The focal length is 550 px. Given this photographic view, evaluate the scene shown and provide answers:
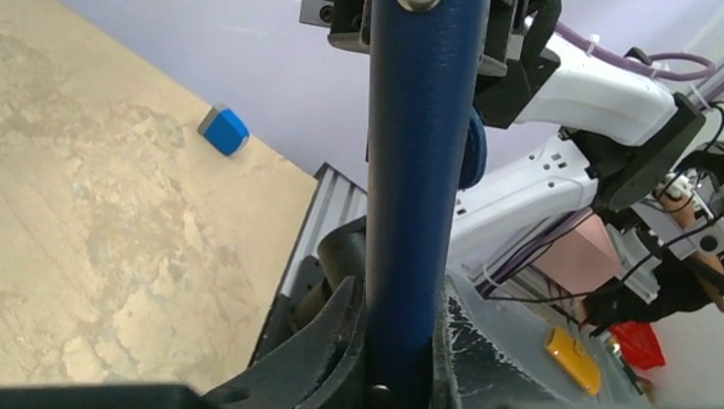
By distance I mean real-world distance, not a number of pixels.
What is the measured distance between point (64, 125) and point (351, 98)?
1.074ft

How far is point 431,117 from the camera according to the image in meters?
0.080

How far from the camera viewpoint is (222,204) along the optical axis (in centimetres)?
63.7

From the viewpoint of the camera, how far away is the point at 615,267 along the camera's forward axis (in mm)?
1015

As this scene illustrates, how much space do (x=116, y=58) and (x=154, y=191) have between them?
0.209 m

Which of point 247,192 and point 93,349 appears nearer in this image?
point 93,349

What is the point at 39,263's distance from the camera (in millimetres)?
462

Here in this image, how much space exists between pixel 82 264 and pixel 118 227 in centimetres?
5.5

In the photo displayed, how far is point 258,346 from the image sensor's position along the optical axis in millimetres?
533

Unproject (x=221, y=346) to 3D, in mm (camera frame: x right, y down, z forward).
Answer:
(-123, 126, 511)

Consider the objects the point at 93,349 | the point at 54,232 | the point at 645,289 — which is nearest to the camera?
the point at 93,349

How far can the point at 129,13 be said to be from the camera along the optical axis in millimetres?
712

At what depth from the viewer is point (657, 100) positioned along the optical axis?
42.2 cm

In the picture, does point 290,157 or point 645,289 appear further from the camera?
point 645,289

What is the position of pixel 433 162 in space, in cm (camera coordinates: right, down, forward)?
(1.1, -0.7, 8.4)

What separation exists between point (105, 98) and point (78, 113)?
1.87 inches

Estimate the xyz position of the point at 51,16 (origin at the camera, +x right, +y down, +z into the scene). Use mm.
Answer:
(-351, -216, 671)

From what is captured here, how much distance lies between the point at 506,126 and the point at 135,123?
0.437m

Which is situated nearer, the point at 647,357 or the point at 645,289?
the point at 645,289

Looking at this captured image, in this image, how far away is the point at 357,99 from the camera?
0.741 m

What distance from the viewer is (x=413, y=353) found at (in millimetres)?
90

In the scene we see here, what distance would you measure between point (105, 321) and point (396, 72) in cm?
45.0

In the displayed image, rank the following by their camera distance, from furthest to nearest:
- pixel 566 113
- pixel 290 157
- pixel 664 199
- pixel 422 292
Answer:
pixel 290 157 > pixel 664 199 > pixel 566 113 > pixel 422 292
